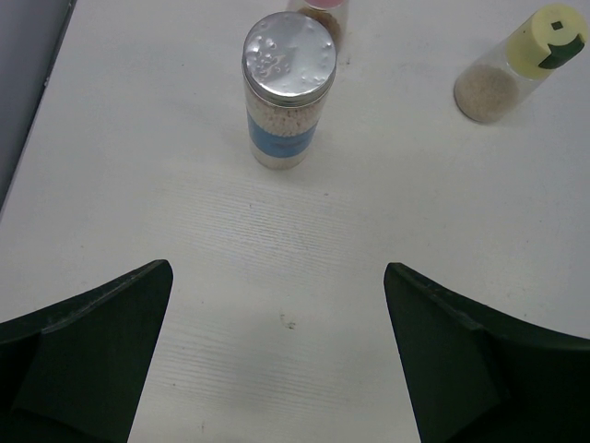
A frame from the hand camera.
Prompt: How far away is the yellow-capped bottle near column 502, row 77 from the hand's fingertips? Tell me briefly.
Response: Distance is 30 centimeters.

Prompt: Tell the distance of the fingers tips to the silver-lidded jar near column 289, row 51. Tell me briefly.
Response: Looks like 14 centimeters.

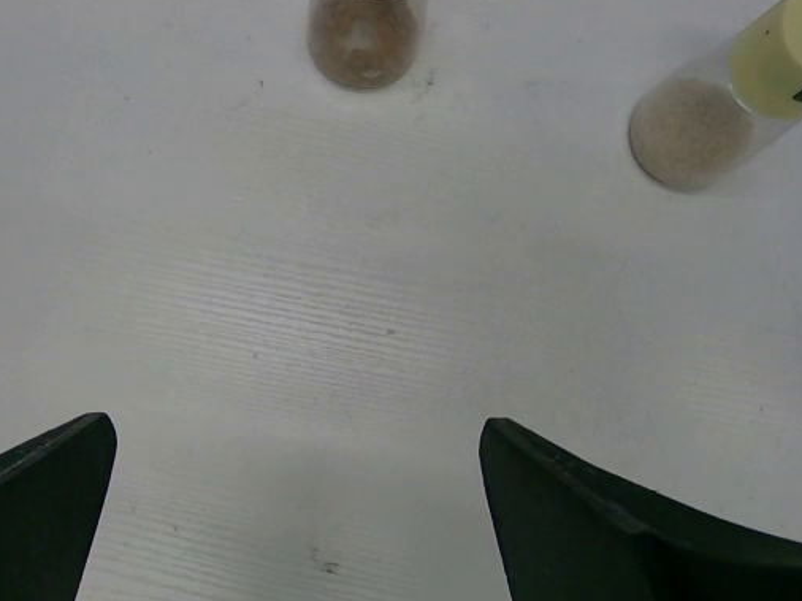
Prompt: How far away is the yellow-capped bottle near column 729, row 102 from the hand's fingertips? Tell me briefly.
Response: Distance is 27 centimeters.

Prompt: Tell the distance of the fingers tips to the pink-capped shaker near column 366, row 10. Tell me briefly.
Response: Looks like 23 centimeters.

